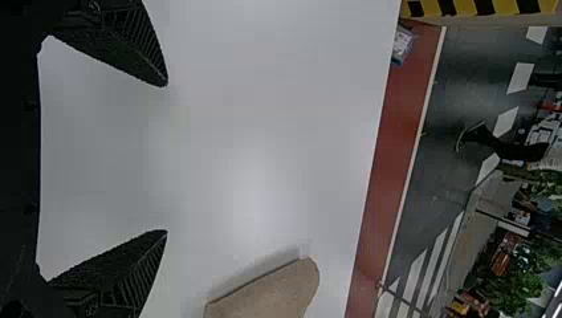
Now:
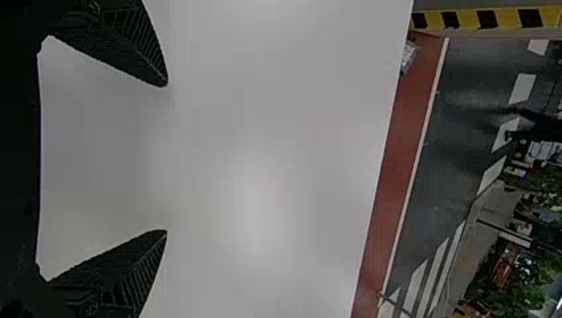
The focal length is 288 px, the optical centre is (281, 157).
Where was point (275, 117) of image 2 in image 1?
[261, 97]
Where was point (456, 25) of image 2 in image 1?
[453, 13]
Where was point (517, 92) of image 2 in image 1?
[516, 81]
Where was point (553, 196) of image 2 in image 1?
[551, 185]
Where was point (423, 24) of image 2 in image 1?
[420, 12]
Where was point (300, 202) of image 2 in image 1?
[290, 184]
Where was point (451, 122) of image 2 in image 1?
[449, 112]
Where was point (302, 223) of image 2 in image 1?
[294, 206]
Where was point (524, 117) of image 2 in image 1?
[522, 106]
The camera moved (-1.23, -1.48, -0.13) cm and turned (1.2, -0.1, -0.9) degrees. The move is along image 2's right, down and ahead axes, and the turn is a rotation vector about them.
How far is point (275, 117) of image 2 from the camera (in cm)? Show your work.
Match in image 1: (261, 97)
Lens distortion: small
Without the rotation = (261, 97) rotated by (-1.2, 0.1, 0.9) degrees = (262, 103)
Parallax in y = 103 − 117 = -14 px
Pixels from centre = 103 − 157 = -54 px
Depth = (focal length × move down − pixels from centre × move ahead) / parallax = (288 × (-1.48) − (-54) × (-0.13)) / (-14) = (-426.24 − 7.02) / (-14) = -433.26 / (-14) = 30.9 cm
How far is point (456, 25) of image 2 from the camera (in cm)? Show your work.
Match in image 1: (453, 13)
Lens distortion: small
Without the rotation = (453, 13) rotated by (-1.2, 0.1, 0.9) degrees = (454, 23)
Parallax in x = 454 − 456 = -2 px, too small to triangulate
Depth by eye ≈ 172.8 cm
